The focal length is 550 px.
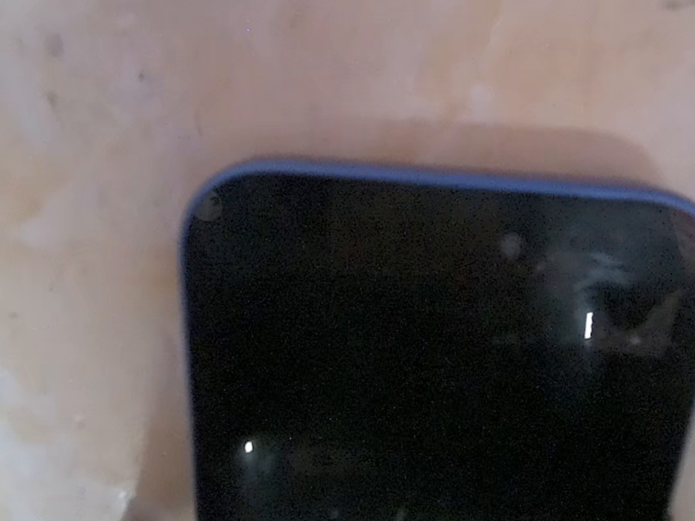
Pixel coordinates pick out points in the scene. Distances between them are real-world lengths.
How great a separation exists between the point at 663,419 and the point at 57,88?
3.69 inches

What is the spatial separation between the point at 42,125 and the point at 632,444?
0.304 ft

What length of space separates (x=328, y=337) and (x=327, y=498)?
0.025m

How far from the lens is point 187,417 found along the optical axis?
0.091 m

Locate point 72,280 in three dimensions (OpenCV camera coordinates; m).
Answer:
(-0.041, 0.003, 0.087)

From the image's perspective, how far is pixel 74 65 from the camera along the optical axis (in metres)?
0.078

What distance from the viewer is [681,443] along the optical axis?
74mm

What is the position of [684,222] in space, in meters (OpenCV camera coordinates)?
(0.042, -0.004, 0.065)

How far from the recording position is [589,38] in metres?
0.069

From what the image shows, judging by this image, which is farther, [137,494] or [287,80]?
[137,494]

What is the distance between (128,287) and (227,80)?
0.108ft

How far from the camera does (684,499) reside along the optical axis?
86 mm

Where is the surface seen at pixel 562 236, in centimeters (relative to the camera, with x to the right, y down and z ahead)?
(2.7, -0.3, 6.7)

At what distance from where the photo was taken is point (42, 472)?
9.7 cm

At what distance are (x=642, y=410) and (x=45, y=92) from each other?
9.2 centimetres

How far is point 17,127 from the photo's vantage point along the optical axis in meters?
0.081

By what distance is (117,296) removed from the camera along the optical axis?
0.087 m

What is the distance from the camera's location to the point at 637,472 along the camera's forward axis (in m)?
0.076

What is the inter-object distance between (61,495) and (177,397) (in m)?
0.028

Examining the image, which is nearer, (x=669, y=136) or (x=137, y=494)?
(x=669, y=136)
